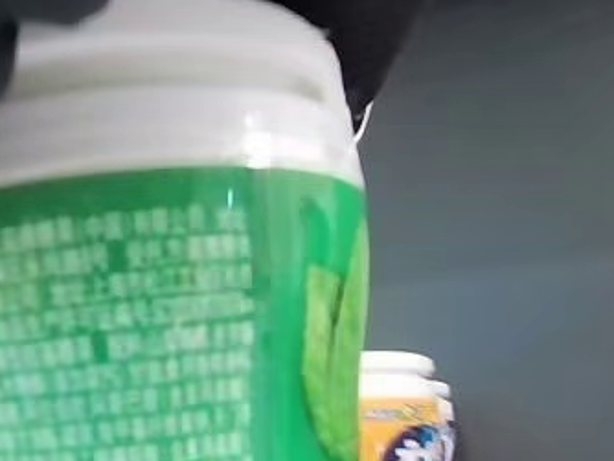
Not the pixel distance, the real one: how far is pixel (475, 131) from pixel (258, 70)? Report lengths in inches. They're about 12 inches apart.
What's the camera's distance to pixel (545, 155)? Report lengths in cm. Close to 35 centimeters.
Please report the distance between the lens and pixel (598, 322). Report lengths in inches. 13 inches or so.
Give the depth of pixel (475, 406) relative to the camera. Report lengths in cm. The depth is 32 centimeters.
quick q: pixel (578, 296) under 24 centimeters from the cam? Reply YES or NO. NO
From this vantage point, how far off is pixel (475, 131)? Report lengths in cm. The camera is 36 centimeters from pixel (475, 131).
